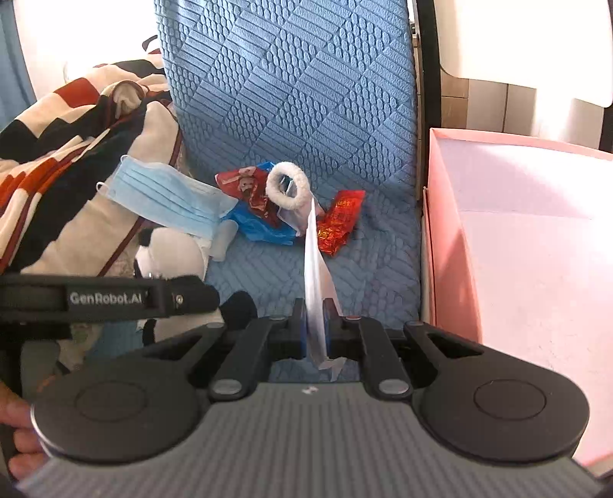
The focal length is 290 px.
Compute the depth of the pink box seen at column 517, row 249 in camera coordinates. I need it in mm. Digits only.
290
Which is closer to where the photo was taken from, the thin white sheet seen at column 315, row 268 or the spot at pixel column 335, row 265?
thin white sheet seen at column 315, row 268
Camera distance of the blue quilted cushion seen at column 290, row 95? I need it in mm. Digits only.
319
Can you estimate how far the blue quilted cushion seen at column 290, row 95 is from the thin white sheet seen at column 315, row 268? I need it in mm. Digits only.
272
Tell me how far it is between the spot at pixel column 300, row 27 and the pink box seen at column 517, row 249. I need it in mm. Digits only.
375
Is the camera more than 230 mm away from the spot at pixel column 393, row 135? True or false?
true
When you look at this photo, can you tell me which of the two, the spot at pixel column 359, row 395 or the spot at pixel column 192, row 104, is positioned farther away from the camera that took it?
spot at pixel column 192, row 104
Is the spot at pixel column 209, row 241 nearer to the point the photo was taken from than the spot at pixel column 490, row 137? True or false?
false
